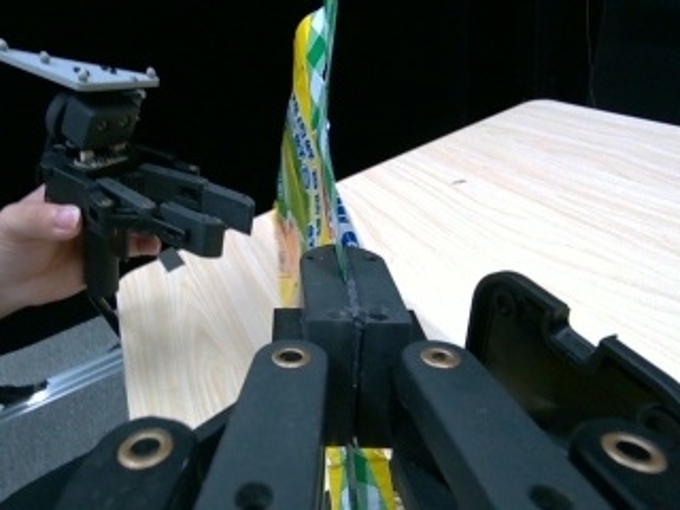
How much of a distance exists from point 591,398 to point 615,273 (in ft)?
0.906

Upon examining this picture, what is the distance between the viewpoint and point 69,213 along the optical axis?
281 millimetres

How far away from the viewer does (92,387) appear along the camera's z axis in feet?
3.972

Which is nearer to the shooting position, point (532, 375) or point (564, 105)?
point (532, 375)

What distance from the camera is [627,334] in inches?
12.26

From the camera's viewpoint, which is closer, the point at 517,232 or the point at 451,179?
the point at 517,232

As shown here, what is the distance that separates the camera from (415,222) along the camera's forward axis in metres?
0.464

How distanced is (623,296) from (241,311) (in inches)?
11.51

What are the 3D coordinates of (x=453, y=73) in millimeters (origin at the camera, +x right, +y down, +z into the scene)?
(343, -554, 1440)

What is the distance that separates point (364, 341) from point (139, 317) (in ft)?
1.312

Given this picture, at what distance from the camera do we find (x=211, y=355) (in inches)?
14.44

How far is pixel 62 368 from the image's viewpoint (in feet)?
4.217

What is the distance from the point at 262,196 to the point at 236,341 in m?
0.919

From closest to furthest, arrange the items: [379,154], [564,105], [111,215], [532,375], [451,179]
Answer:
1. [532,375]
2. [111,215]
3. [451,179]
4. [564,105]
5. [379,154]

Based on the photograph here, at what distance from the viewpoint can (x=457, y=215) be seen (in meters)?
0.458

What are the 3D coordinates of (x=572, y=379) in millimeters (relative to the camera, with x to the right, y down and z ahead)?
(60, 32, 125)

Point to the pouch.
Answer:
(304,160)

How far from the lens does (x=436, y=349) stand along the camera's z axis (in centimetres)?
7.5
